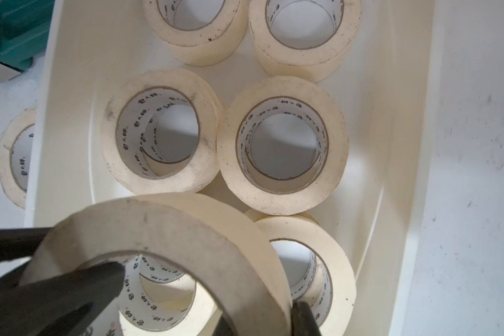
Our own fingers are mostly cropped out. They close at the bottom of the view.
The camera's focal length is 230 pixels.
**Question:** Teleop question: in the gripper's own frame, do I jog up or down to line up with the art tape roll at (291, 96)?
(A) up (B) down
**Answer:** A

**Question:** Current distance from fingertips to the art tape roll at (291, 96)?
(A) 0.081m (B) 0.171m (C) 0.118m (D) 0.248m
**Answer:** B

